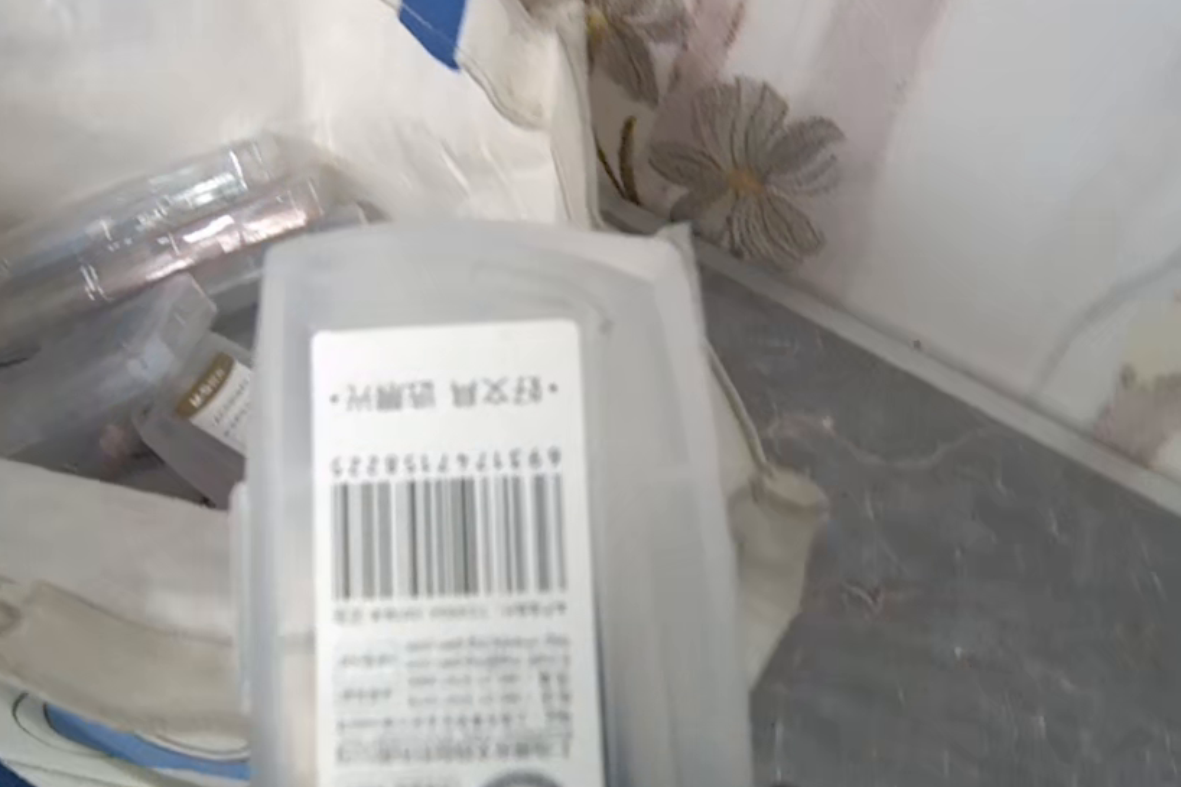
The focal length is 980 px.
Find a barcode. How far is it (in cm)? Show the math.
Position in the image: (464, 536)
Edges: (332, 542), (563, 533)
Apparent span = sqrt((563 - 332)^2 + (542 - 533)^2) = 231 px
Real span: about 1.8 cm
Distance = focal length * real span / apparent span = 980 * 1.8 / 231 = 7.6 cm
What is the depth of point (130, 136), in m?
0.35
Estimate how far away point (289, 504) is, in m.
0.08
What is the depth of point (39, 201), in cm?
34.5
